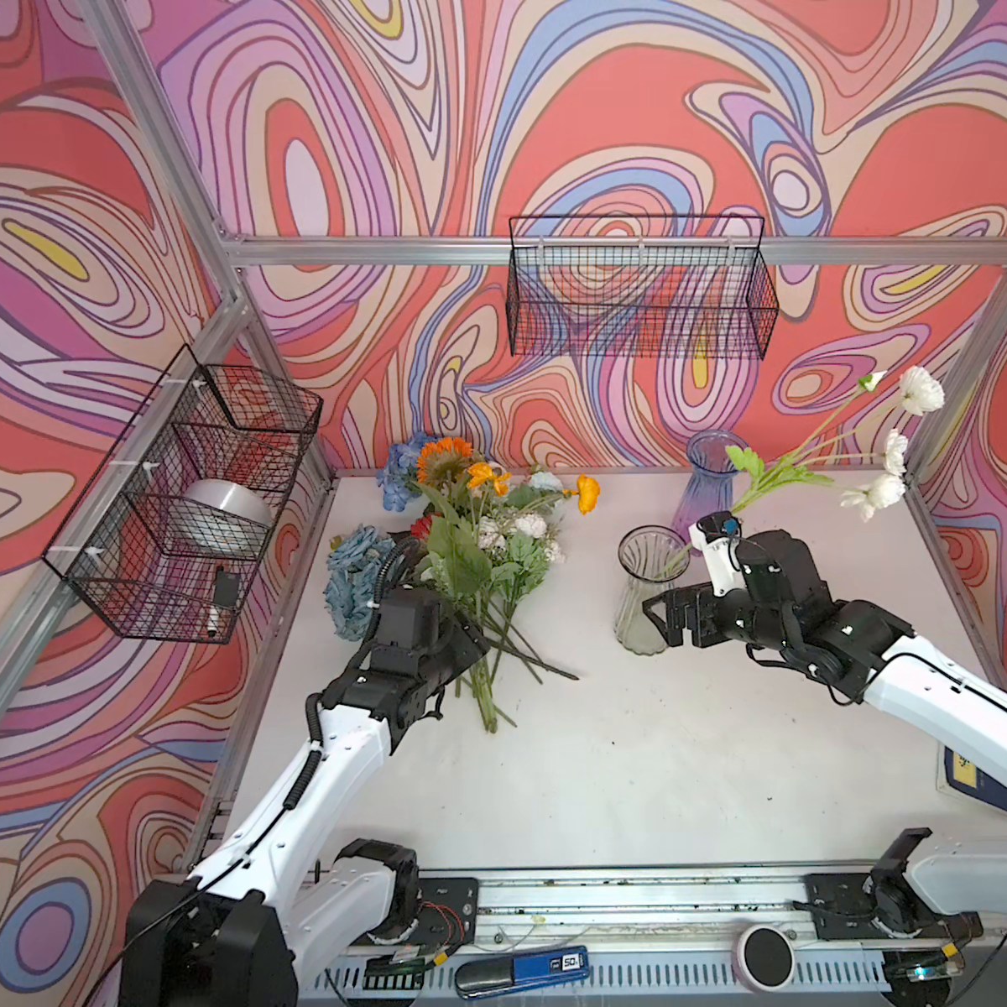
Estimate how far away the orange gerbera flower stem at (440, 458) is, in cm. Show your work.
Physical span: about 10.2 cm
Edges: (418, 480), (461, 436)
Apparent span = sqrt((461 - 418)^2 + (480 - 436)^2) = 62 px
Focal length: about 620 px
Depth = focal length * physical span / apparent span = 620 * 10.2 / 62 = 102.0 cm
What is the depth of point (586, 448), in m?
1.253
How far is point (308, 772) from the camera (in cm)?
49.4
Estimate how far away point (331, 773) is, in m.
0.498
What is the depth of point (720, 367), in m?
1.124
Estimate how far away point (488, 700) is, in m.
0.912
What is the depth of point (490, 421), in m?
1.193
